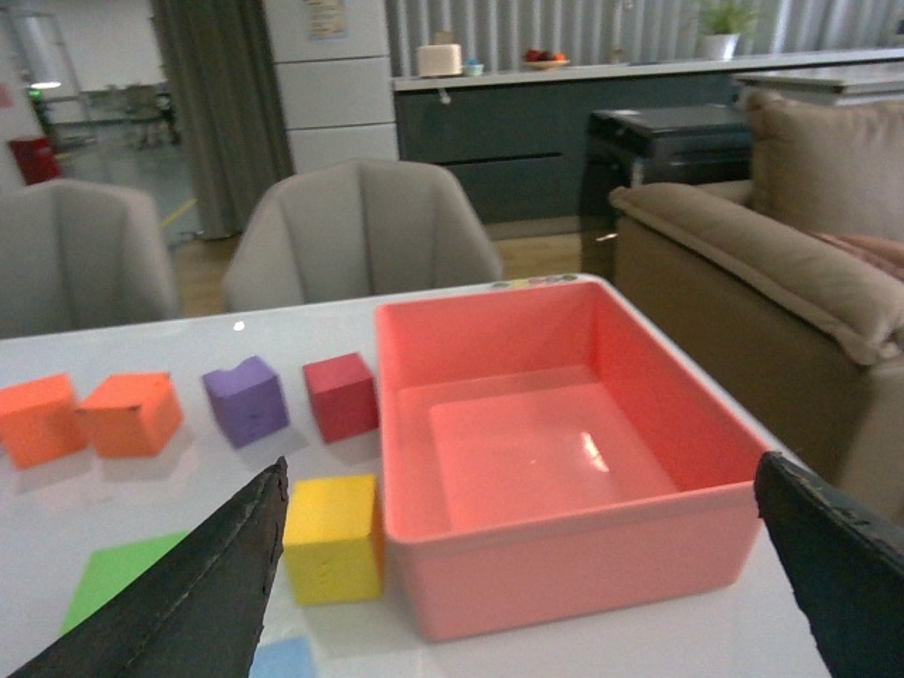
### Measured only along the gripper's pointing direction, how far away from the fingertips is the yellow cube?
7.5 inches

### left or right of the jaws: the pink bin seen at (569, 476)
right

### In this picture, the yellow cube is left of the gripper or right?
left

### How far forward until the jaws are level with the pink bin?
11.6 inches

